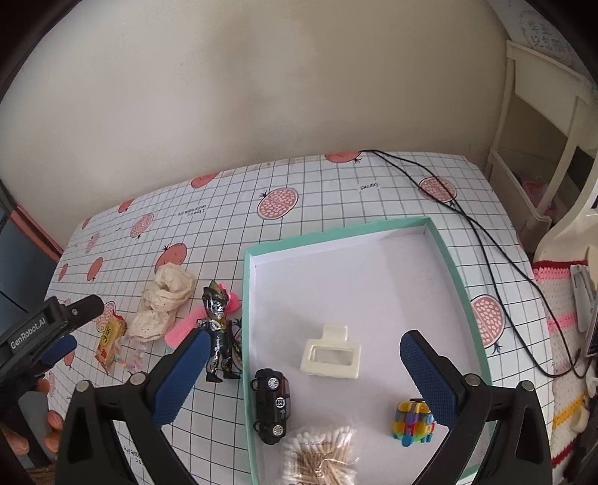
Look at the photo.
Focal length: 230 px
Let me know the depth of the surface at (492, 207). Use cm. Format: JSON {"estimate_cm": 27.4}
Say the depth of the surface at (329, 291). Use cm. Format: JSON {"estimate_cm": 25.7}
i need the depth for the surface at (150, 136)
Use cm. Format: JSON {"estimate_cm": 41.1}
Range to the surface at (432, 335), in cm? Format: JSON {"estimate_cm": 20.6}
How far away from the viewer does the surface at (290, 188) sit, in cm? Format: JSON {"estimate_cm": 36.9}
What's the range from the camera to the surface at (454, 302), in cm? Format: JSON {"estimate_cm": 21.4}
